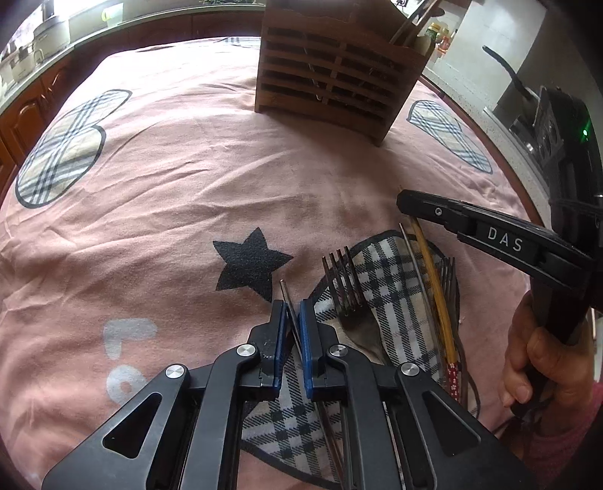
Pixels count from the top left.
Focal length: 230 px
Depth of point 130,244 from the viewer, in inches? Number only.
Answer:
4.7
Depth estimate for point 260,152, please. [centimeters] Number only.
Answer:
17.8
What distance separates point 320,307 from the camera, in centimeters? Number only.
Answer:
13.3
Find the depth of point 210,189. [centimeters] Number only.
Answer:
15.0
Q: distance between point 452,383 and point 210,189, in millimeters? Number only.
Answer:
224
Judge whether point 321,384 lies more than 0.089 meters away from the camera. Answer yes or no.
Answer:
no
